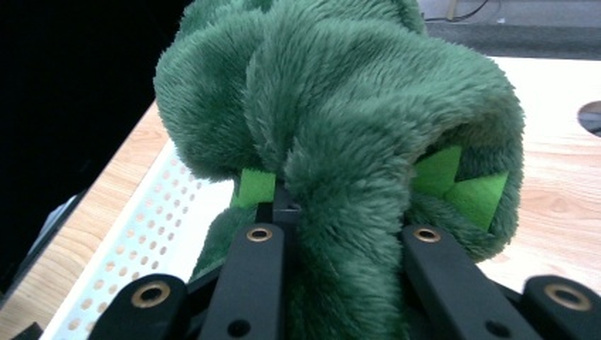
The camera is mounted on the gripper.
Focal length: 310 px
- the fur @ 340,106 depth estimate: 7.3 centimetres
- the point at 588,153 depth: 28.3 centimetres
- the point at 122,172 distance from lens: 40.2 centimetres
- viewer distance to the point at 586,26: 118.7 centimetres
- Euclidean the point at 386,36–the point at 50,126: 111.5 centimetres
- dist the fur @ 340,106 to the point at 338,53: 1.3 centimetres
